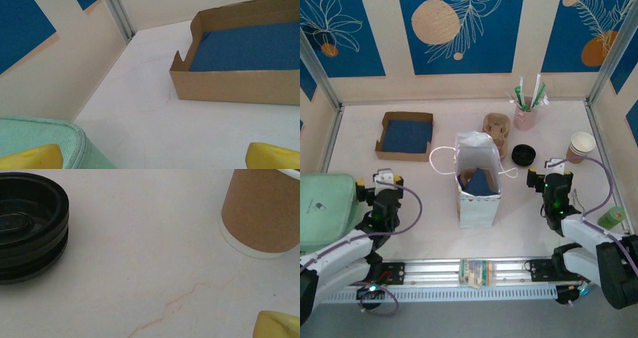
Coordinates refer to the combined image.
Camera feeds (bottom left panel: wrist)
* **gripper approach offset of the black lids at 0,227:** 11cm
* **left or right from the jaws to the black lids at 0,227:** left
